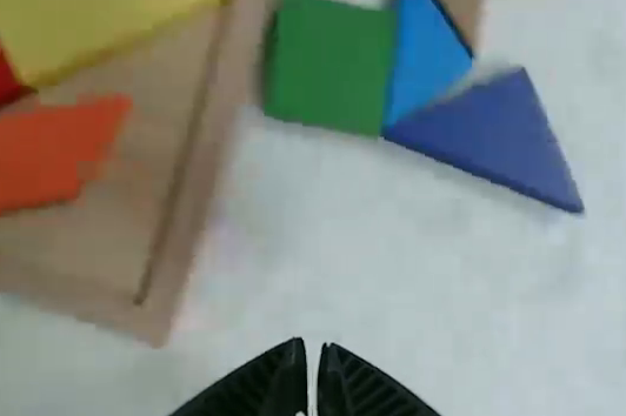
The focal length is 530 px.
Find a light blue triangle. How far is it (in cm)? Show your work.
Location: (427, 56)
Edge pixels: (394, 57), (471, 65)
Size in pixels = sqrt((471 - 394)**2 + (65 - 57)**2) = 77 px
True size ~ 2.6 cm
Distance from the camera = focal length * true size / size in pixels = 530 * 2.6 / 77 = 17.9 cm
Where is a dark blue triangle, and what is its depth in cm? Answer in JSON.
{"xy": [491, 133], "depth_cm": 17.3}
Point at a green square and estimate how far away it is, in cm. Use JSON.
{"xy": [328, 61], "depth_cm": 17.1}
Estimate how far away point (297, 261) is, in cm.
18.5
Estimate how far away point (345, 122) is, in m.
0.17
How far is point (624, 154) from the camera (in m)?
0.18
